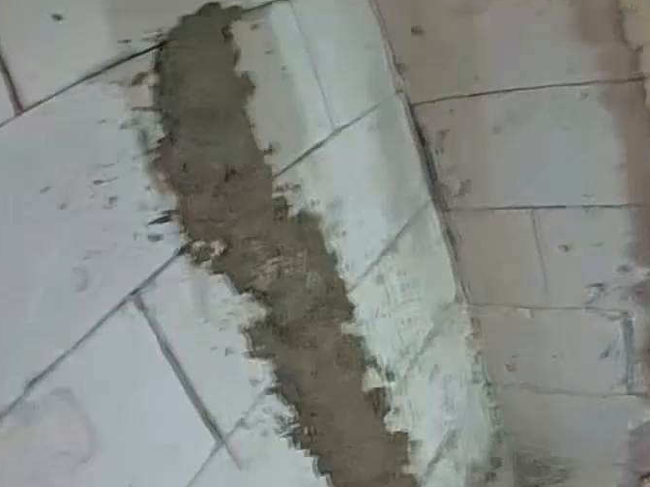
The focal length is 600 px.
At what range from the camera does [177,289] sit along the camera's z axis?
1.933 feet

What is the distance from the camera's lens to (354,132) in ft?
2.829

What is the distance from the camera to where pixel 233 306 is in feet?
2.146

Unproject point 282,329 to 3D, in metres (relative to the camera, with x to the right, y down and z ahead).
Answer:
(-0.051, 0.102, 0.709)

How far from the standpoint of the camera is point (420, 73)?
3.096 feet

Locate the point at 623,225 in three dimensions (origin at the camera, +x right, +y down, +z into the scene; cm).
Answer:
(46.8, -4.6, 86.6)

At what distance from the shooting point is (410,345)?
974 mm

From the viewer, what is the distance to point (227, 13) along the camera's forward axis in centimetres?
65.4

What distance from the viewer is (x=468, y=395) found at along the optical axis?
1154 mm

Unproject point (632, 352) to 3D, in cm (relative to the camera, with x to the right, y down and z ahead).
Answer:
(55.9, 18.1, 96.8)

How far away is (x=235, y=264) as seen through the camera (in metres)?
0.653

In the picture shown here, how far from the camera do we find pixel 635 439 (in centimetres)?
105.3

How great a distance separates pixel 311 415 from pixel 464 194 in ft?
1.577
